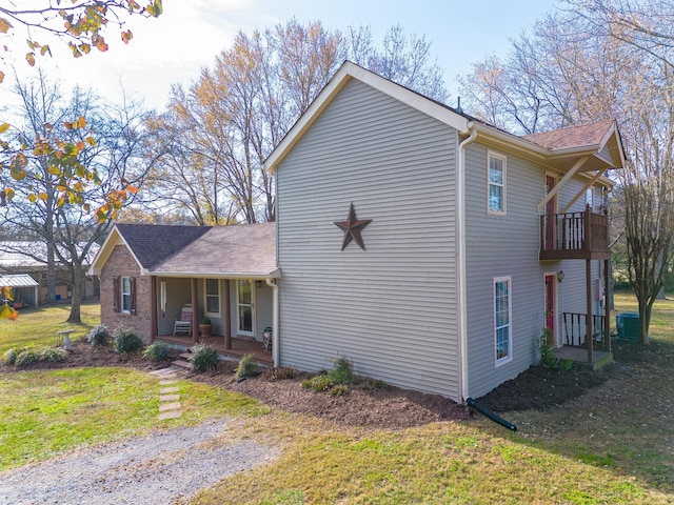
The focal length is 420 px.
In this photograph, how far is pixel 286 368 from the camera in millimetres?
10273

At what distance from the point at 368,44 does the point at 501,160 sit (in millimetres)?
18582

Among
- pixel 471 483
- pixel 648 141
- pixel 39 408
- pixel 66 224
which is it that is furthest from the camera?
pixel 66 224

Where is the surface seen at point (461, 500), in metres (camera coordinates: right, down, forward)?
(1.46, 2.91, 4.91)

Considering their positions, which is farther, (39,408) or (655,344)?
(655,344)

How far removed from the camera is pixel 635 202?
43.7ft

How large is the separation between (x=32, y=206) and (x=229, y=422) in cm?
1836

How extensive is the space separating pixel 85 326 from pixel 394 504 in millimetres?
19583

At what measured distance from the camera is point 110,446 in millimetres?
6832

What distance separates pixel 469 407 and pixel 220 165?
2332 centimetres

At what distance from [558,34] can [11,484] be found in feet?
67.2

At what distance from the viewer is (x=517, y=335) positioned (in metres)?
9.55

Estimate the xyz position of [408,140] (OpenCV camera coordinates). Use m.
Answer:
(1.46, -2.30, 8.59)

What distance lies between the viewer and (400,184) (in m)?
8.67

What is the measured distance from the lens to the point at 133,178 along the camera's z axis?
2416 cm

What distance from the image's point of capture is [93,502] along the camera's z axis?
5184mm

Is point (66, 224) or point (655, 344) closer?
point (655, 344)

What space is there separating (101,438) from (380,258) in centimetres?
612

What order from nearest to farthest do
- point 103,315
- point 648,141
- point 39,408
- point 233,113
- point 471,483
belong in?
point 471,483 → point 39,408 → point 648,141 → point 103,315 → point 233,113

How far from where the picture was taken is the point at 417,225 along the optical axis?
27.7 ft

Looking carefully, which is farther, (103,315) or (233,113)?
(233,113)

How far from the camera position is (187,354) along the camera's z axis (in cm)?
1249

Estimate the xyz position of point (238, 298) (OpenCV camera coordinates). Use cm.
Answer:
(-329, 153, 1398)
